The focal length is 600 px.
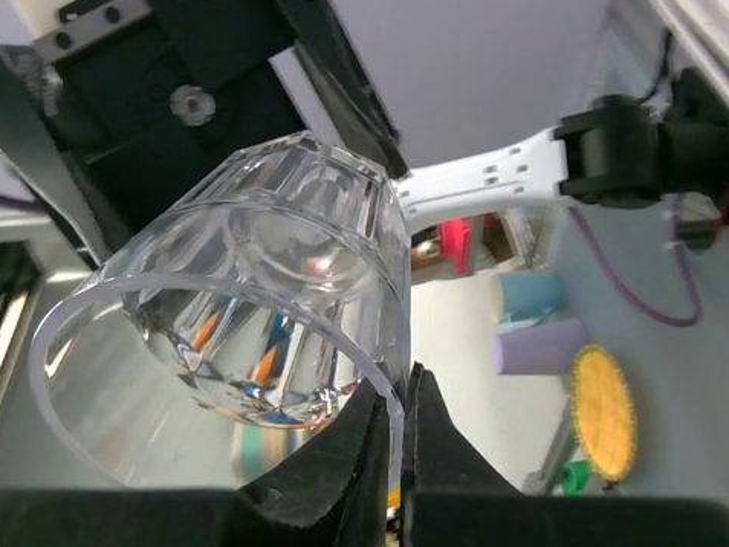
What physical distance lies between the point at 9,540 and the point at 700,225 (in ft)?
2.010

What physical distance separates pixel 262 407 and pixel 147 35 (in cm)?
15.4

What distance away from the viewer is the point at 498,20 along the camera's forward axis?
71.9 cm

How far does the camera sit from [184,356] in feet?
0.543

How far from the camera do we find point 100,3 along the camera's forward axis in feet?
0.774

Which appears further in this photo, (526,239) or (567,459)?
(526,239)

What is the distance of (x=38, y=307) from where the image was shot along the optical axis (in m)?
3.481

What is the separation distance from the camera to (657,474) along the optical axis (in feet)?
2.181

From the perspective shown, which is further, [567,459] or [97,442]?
[567,459]

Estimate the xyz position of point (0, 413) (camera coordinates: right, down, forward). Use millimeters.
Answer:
(-1633, 633, 2824)

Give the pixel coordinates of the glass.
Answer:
(236,310)

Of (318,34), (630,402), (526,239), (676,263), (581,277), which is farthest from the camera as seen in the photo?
(526,239)

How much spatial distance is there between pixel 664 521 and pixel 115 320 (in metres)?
0.141

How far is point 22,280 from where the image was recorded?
348.2 cm

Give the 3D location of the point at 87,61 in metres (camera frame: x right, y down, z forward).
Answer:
(-0.103, -0.079, 0.238)

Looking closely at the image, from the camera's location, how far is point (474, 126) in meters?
0.823

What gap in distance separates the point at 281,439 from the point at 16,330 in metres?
3.564

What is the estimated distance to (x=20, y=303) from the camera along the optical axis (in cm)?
339.6
